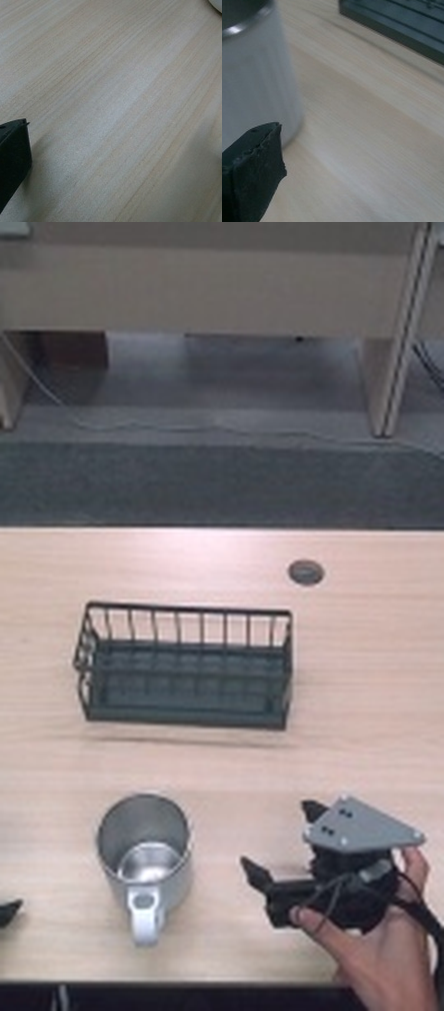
Work out how far the point at (304, 104) is from the camera's viewpoint. Use a full sentence. The z-distance from the camera to the point at (304, 104) is 22.3 centimeters.
Okay, the point at (369, 158) versus the point at (383, 62): which one's closer to the camera? Use a full sentence. Between the point at (369, 158) and the point at (383, 62), the lens is nearest to the point at (369, 158).
Can you see whether the point at (437, 206) or the point at (387, 38) is farther from the camera? Use a full sentence. Between the point at (437, 206) and the point at (387, 38), the greater distance from the camera belongs to the point at (387, 38).
the point at (343, 125) further than 50 centimeters from cam
Reply YES or NO. NO
i need the depth for the point at (351, 168)
Use a full sentence. The depth of the point at (351, 168) is 17.6 centimeters.
how far is it the point at (304, 104) to the point at (343, 125)
Use a full sentence. A string stretched from the point at (304, 104) to the point at (343, 125) would measure 4.3 centimeters.
Give me the direct distance from the point at (369, 158) to the point at (387, 38). Reply in plain English. Straight-line distance, the point at (369, 158) to the point at (387, 38): 16.1 centimeters.
